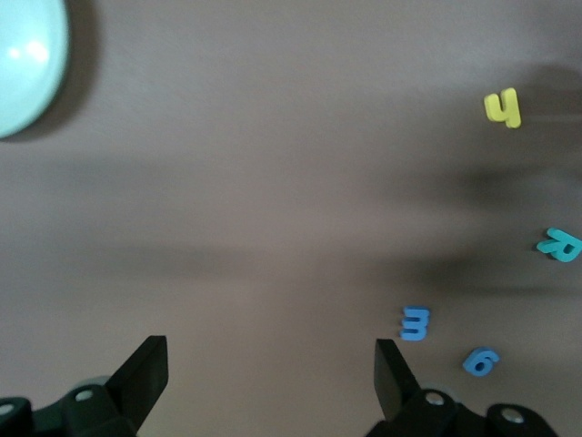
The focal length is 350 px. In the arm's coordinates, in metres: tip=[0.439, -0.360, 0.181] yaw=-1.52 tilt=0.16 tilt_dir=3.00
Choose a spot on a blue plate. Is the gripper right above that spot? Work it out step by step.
Blue plate: at (33, 25)
Going straight down, the gripper lands at: (289, 238)
Gap right in the picture ≈ -0.212 m
Gap up in the picture ≈ 0.194 m
Picture right, in the arm's axes = (cos(yaw), sin(yaw)) = (cos(-1.52), sin(-1.52)) = (0.051, -0.999)
Picture up, in the arm's axes = (-sin(yaw), cos(yaw)) = (0.999, 0.051)
Move = gap right × picture right + gap up × picture up = -0.212 × (0.051, -0.999) + 0.194 × (0.999, 0.051) = (0.183, 0.222) m
New position = tip + move = (0.439, -0.360) + (0.183, 0.222) = (0.622, -0.138) m
Distance to move = √(0.183² + 0.222²) = 0.288 m
Lined up (within 0.02 m)? 0.288 ≥ 0.02, so no
